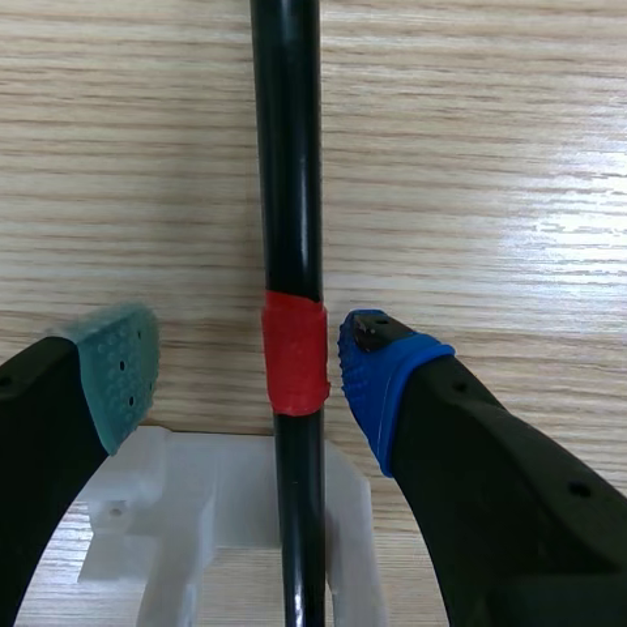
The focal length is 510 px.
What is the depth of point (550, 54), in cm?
10.9
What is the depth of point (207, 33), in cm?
10.7
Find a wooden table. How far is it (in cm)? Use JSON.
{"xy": [550, 145], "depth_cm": 11.9}
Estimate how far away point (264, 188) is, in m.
0.084
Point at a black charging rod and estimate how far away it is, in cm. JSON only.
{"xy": [288, 169], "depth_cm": 7.7}
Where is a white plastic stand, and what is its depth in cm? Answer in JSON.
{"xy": [217, 521], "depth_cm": 14.4}
